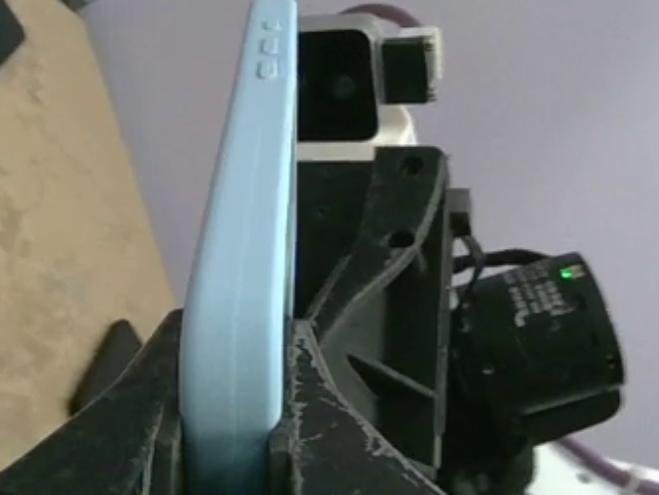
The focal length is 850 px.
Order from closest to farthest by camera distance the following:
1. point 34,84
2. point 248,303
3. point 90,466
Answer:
1. point 90,466
2. point 248,303
3. point 34,84

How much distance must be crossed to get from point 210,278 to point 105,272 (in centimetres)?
69.8

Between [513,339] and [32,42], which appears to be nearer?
[513,339]

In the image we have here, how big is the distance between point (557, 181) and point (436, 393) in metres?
0.667

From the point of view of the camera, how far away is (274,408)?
0.324 ft

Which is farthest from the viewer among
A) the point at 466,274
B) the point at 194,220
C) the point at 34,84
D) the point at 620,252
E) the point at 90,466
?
the point at 194,220

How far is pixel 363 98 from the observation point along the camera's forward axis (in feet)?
0.962

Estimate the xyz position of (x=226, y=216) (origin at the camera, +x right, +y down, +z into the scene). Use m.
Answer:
(-0.014, -0.004, 0.118)

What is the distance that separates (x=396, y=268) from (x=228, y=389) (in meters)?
0.136

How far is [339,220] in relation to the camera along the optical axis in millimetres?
270

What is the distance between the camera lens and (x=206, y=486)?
98mm

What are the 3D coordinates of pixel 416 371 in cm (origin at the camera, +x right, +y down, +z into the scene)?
(2.4, 3.4, 24.3)

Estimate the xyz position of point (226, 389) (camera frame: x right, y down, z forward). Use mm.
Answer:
(-12, 16, 98)

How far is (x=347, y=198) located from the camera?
273 mm

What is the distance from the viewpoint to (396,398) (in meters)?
0.234

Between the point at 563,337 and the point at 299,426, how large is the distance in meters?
0.243

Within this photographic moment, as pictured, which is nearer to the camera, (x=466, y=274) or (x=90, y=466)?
(x=90, y=466)

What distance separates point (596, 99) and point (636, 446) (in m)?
0.339

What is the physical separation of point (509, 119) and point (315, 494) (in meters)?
0.844

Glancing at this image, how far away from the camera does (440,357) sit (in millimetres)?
246

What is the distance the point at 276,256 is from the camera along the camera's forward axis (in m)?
0.112

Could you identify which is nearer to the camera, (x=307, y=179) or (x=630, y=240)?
(x=307, y=179)

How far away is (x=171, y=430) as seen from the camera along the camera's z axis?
0.095m
